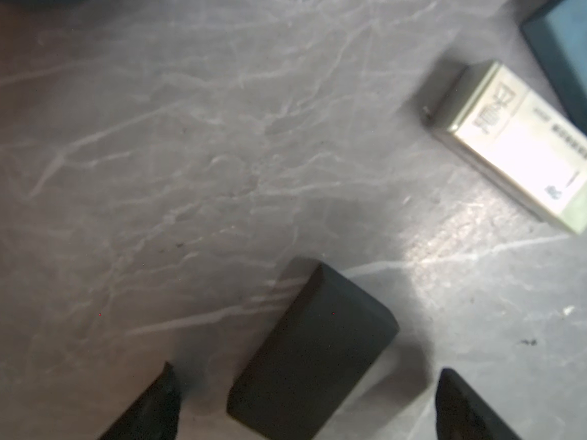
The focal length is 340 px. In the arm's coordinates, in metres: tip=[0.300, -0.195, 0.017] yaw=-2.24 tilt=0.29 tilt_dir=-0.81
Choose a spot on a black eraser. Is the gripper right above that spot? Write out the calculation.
Black eraser: pixel (329, 337)
Going straight down, the gripper lands at: (310, 388)
Error right in the image ≈ 0.005 m
Error up in the image ≈ 0.018 m
Image right, in the arm's axes = (cos(yaw), sin(yaw)) = (cos(-2.24), sin(-2.24)) = (-0.620, -0.784)
Image up, in the arm's axes = (-sin(yaw), cos(yaw)) = (0.784, -0.620)
Move = error right × image right + error up × image up = 0.005 × (-0.620, -0.784) + 0.018 × (0.784, -0.620) = (0.011, -0.015) m
Goal = tip + move = (0.300, -0.195) + (0.011, -0.015) = (0.311, -0.210) m
Length of the move = √(0.011² + (-0.015)²) = 0.019 m
Lined up (within 0.02 m)? 0.019 < 0.02, so yes
